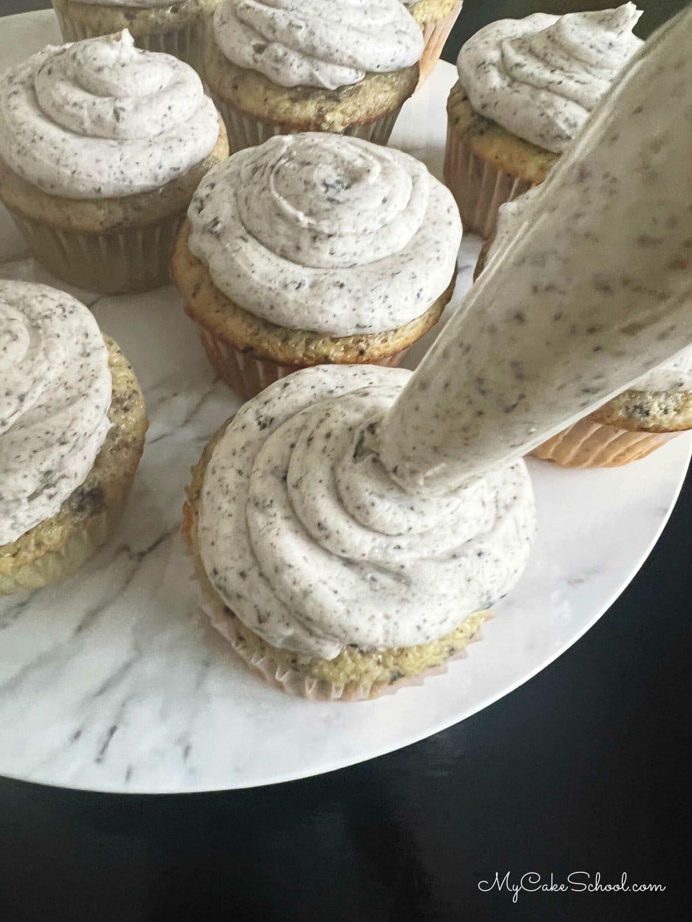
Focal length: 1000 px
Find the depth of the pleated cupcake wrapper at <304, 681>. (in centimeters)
20.6
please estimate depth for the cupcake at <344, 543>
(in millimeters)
190
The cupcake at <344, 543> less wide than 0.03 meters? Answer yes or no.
No.
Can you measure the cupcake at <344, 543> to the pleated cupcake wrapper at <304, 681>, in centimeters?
3.5
